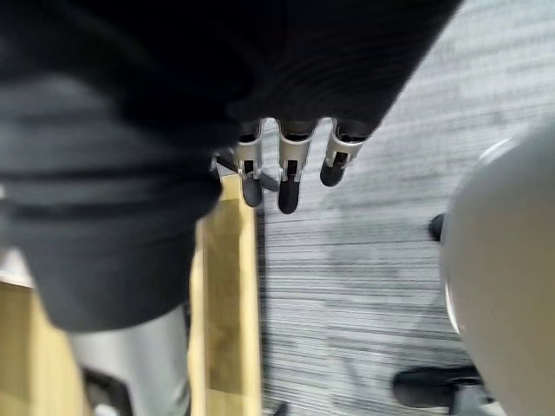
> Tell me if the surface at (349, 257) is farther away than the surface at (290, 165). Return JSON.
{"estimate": true}
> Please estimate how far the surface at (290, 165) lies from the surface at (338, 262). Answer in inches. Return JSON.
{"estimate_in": 18.8}
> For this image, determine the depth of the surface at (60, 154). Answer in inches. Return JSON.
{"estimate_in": 1.6}
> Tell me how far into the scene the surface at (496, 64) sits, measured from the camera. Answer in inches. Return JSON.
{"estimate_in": 19.0}
